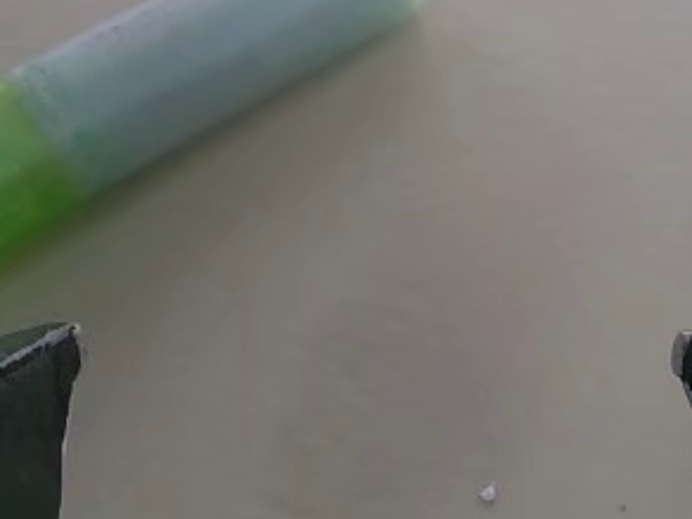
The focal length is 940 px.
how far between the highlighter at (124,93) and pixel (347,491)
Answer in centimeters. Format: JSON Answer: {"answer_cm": 7.5}
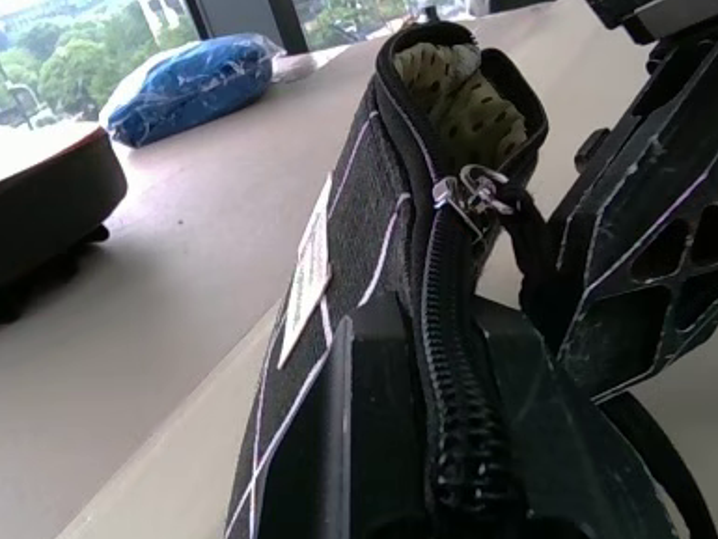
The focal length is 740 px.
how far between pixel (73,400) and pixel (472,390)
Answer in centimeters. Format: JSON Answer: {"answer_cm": 24.8}
